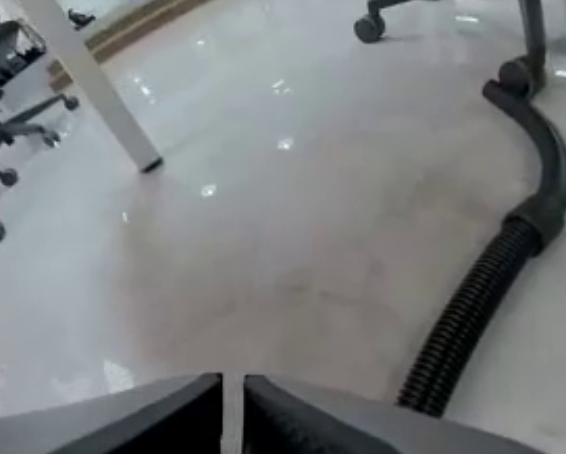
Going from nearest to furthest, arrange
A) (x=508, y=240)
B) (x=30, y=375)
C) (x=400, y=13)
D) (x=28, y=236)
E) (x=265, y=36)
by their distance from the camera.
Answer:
1. (x=508, y=240)
2. (x=30, y=375)
3. (x=28, y=236)
4. (x=400, y=13)
5. (x=265, y=36)

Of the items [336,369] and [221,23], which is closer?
[336,369]

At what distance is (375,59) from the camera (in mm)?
615

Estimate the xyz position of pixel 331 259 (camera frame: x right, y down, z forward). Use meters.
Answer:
(0.054, 0.035, 0.345)

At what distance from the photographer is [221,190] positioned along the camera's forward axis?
18.92 inches

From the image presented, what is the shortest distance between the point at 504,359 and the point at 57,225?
0.772 m

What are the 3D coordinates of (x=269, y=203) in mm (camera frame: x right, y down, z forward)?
(-18, -33, 429)

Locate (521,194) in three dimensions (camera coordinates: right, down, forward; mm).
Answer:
(271, -36, 322)

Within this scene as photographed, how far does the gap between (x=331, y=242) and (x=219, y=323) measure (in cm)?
15.5

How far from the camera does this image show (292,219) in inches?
15.70

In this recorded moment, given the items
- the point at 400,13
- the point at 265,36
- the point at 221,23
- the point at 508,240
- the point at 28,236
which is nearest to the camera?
the point at 508,240

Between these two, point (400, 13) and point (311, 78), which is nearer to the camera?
point (311, 78)

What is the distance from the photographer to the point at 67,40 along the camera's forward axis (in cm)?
38.7

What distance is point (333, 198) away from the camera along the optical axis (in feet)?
1.315

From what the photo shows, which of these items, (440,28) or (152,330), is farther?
(440,28)

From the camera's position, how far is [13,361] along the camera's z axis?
0.363 m

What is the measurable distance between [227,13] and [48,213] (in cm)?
139.8

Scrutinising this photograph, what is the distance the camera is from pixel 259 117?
595 mm

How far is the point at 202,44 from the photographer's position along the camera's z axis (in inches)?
45.33

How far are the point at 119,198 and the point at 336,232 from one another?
0.433 m

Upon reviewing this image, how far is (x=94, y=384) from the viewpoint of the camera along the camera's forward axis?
0.313m

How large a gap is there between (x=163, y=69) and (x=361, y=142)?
1002mm

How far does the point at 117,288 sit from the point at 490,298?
44.1 centimetres
